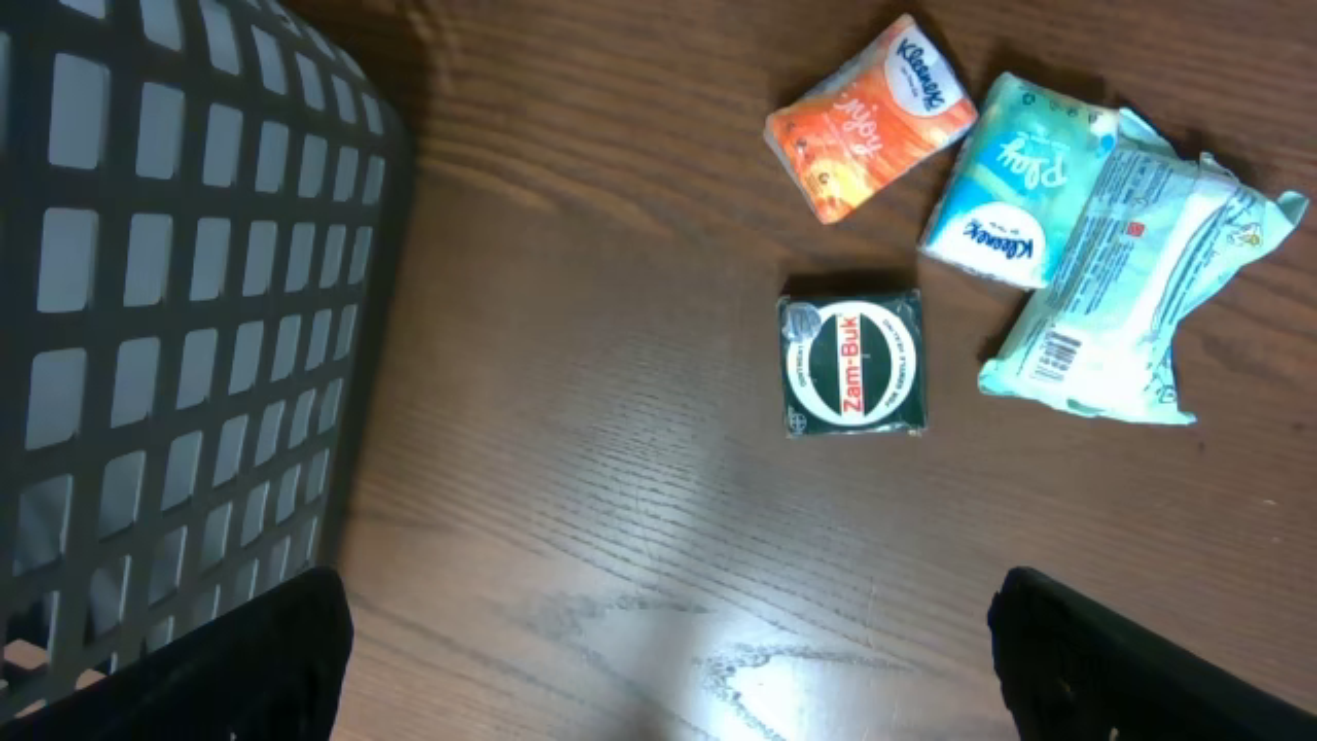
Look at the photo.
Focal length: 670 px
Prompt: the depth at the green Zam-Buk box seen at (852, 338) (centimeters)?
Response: Around 29.3 cm

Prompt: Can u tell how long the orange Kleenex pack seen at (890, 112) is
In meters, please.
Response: Around 0.074 m

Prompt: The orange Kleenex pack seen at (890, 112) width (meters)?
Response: Around 0.049 m

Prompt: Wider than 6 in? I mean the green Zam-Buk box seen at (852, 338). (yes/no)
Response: No

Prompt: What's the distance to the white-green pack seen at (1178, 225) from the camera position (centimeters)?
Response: Around 25.3 cm

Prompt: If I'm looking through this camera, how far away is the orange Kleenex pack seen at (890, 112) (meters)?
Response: Around 0.268 m

